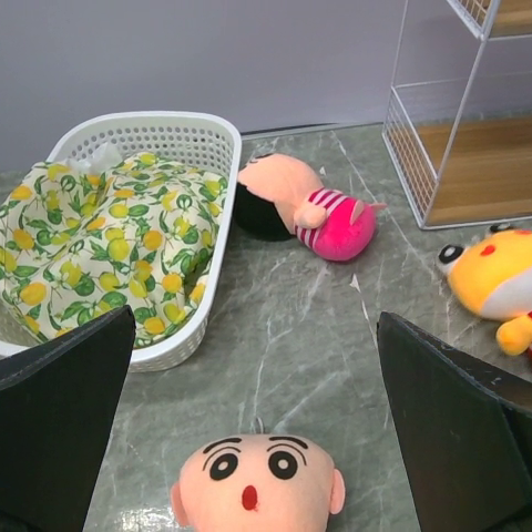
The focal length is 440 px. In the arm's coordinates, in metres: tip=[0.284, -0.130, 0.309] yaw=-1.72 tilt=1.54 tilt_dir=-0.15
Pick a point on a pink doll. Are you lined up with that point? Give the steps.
Pink doll: at (255, 482)
Spot straight below the gripper: (270, 468)
Gap right in the picture: about -0.011 m
Gap up in the picture: about -0.010 m
Picture right, in the arm's axes = (cos(yaw), sin(yaw)) = (cos(-1.72), sin(-1.72)) = (-0.149, -0.989)
Picture up, in the arm's axes = (-sin(yaw), cos(yaw)) = (0.989, -0.149)
Move = gap right * picture right + gap up * picture up = -0.011 * (-0.149, -0.989) + (-0.010) * (0.989, -0.149) = (-0.008, 0.012) m
Goal = tip + move = (0.284, -0.130) + (-0.008, 0.012) = (0.276, -0.118) m
Distance to move = sqrt((-0.008)^2 + 0.012^2) = 0.014 m
Lined up (within 0.02 m)? 0.014 < 0.02, so yes
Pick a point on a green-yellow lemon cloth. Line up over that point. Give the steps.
Green-yellow lemon cloth: at (78, 246)
Spot straight below the gripper: (270, 468)
Gap right in the picture: about -0.197 m
Gap up in the picture: about 0.207 m
Picture right, in the arm's axes = (cos(yaw), sin(yaw)) = (cos(-1.72), sin(-1.72)) = (-0.149, -0.989)
Picture up, in the arm's axes = (-sin(yaw), cos(yaw)) = (0.989, -0.149)
Move = gap right * picture right + gap up * picture up = -0.197 * (-0.149, -0.989) + 0.207 * (0.989, -0.149) = (0.234, 0.164) m
Goal = tip + move = (0.284, -0.130) + (0.234, 0.164) = (0.518, 0.034) m
Distance to move = sqrt(0.234^2 + 0.164^2) = 0.286 m
Lined up before the move (within 0.02 m)? 0.286 >= 0.02, so no
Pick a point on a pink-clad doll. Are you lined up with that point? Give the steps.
Pink-clad doll: at (282, 204)
Spot straight below the gripper: (270, 468)
Gap right in the picture: about 0.010 m
Gap up in the picture: about 0.280 m
Picture right, in the arm's axes = (cos(yaw), sin(yaw)) = (cos(-1.72), sin(-1.72)) = (-0.149, -0.989)
Picture up, in the arm's axes = (-sin(yaw), cos(yaw)) = (0.989, -0.149)
Move = gap right * picture right + gap up * picture up = 0.010 * (-0.149, -0.989) + 0.280 * (0.989, -0.149) = (0.275, -0.052) m
Goal = tip + move = (0.284, -0.130) + (0.275, -0.052) = (0.559, -0.182) m
Distance to move = sqrt(0.275^2 + (-0.052)^2) = 0.280 m
Lined up (within 0.02 m)? 0.280 >= 0.02, so no
